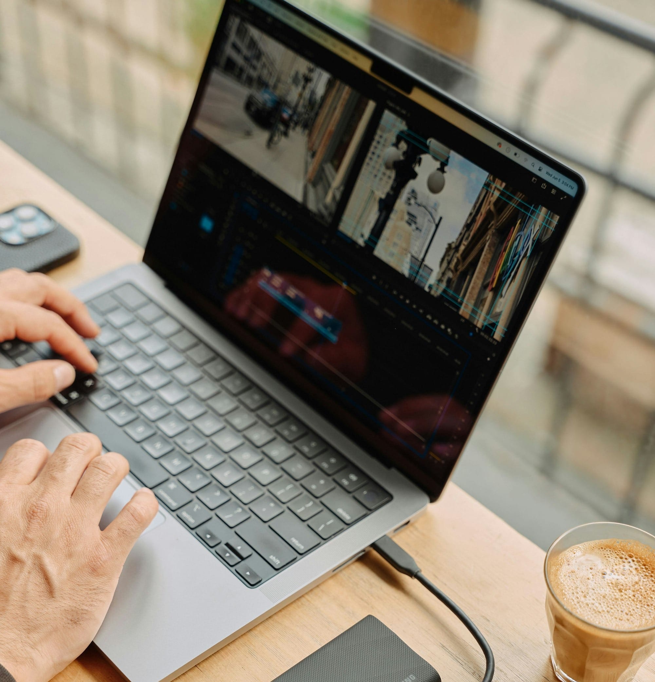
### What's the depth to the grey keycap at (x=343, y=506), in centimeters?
63.6 centimeters

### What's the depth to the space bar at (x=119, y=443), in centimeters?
65.3 centimeters

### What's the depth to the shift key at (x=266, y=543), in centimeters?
61.1 centimeters

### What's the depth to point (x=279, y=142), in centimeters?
68.7 centimeters

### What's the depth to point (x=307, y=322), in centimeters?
69.2 centimeters

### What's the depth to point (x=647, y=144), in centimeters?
79.9 centimeters

